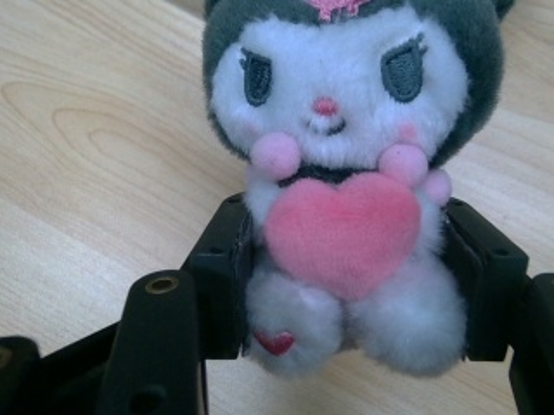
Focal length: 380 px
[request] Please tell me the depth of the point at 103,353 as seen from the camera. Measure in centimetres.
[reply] 6.9
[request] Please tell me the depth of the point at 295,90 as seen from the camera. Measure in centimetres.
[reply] 7.0
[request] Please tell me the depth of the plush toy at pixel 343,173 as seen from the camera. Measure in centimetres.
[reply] 7.4
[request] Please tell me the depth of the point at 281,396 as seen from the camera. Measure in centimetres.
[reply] 16.5
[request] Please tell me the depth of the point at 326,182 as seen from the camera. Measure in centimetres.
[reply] 7.4
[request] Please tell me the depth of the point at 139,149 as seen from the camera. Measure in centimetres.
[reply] 18.7
